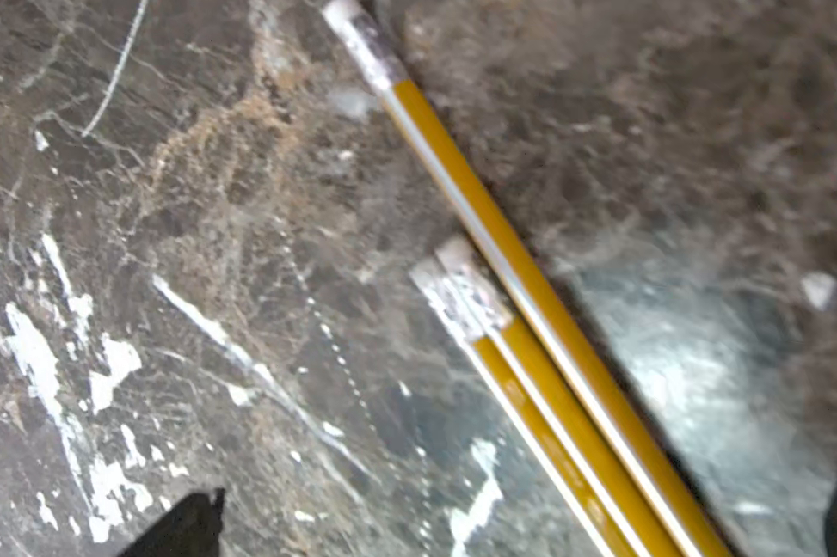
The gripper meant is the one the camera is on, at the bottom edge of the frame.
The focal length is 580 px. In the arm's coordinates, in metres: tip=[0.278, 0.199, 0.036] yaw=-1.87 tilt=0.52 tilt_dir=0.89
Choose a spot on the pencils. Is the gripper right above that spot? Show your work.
Pencils: pixel (576, 404)
Where the gripper would land: (574, 443)
Error right in the picture ≈ 0.000 m
Error up in the picture ≈ 0.007 m
Picture right, in the arm's axes = (cos(yaw), sin(yaw)) = (cos(-1.87), sin(-1.87)) = (-0.295, -0.956)
Picture up, in the arm's axes = (-sin(yaw), cos(yaw)) = (0.956, -0.295)
Move = error right · picture right + error up · picture up = 0.000 · (-0.295, -0.956) + 0.007 · (0.956, -0.295) = (0.007, -0.002) m
New position = tip + move = (0.278, 0.199) + (0.007, -0.002) = (0.285, 0.197) m
Distance to move = √(0.007² + (-0.002)²) = 0.007 m
Lined up (within 0.02 m)? 0.007 < 0.02, so yes
